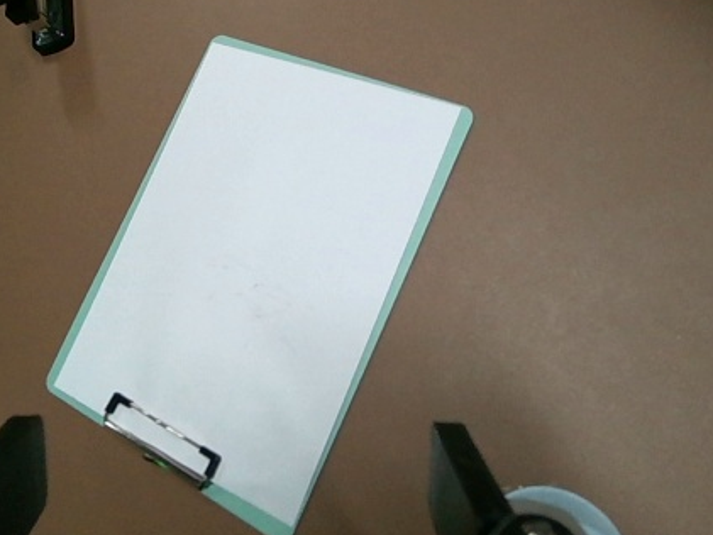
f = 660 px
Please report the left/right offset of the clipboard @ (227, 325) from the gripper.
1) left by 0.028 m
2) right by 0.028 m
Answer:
1
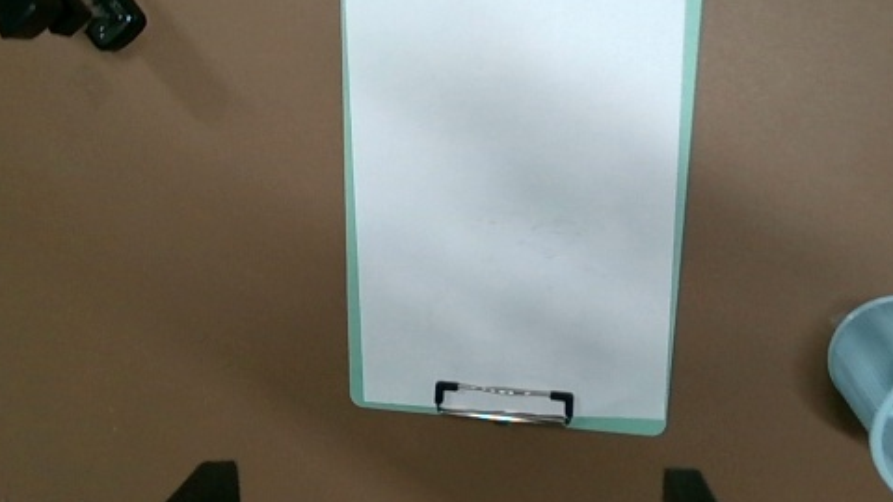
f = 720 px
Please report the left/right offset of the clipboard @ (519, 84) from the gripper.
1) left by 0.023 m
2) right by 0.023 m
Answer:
2
